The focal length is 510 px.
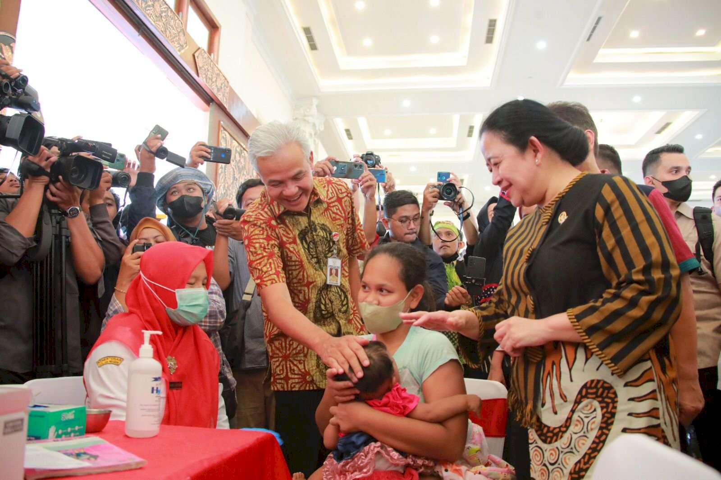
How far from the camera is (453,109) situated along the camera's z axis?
8.26 meters

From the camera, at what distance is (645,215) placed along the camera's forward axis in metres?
1.04

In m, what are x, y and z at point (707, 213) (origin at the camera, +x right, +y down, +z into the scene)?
(1.61, -0.12, 2.35)

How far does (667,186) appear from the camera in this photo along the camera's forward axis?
110 inches

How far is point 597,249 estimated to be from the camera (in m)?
1.10

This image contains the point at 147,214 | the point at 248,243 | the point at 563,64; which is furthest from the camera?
the point at 563,64

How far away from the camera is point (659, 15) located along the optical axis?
21.1ft

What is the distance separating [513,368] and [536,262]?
0.29 meters

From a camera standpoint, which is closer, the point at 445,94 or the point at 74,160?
the point at 74,160

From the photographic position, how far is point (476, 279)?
6.79 feet

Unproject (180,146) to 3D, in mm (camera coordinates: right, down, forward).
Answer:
(-1510, -785, 4254)

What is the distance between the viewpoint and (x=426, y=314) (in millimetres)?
1368

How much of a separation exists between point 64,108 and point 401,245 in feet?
7.49

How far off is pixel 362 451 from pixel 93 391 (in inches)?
32.4

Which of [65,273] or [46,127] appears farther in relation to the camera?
[46,127]

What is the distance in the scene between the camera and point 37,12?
2625 mm

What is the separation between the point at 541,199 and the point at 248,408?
1.89 meters

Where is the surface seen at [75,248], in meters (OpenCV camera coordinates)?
(-1.20, 0.04, 2.14)

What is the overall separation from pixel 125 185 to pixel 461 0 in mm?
5062

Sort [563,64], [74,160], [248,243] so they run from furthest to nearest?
[563,64] → [74,160] → [248,243]

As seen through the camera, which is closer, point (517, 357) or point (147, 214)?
point (517, 357)

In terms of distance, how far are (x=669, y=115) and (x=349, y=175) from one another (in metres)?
8.21

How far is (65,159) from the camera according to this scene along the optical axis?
2076mm
